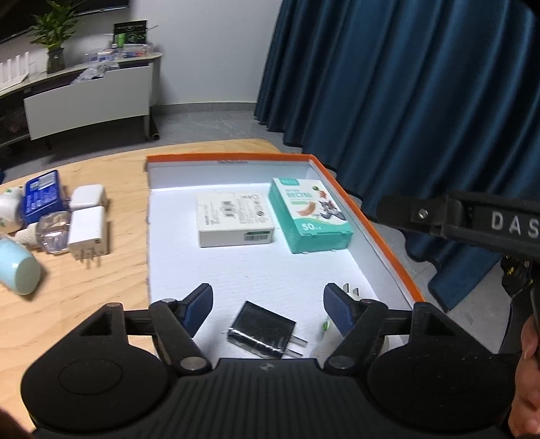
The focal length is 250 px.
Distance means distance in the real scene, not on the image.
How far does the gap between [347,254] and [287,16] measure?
1.429 m

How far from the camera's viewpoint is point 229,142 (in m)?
0.426

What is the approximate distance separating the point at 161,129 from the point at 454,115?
1377mm

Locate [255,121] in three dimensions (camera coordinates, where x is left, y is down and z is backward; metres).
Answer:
(0.088, -0.716, -1.529)

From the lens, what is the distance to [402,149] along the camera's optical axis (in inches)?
31.33

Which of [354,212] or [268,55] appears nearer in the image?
[354,212]

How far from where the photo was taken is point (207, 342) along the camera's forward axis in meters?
0.180

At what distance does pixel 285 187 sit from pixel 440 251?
853 millimetres

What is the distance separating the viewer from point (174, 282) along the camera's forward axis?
0.212 metres

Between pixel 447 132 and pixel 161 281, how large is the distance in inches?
37.06

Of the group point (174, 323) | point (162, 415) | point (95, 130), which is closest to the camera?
point (162, 415)

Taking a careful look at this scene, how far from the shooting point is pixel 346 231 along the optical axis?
0.264 m

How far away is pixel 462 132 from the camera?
61.8cm

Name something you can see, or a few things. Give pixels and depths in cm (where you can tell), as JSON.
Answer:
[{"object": "blue cup", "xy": [17, 267]}, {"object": "white plug", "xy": [332, 339], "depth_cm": 19.4}]

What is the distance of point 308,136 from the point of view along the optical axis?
121.9 cm

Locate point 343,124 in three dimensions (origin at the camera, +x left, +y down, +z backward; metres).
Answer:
(-0.348, -0.504, -1.076)

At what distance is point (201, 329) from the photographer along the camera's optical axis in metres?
0.187

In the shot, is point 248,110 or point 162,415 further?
point 248,110
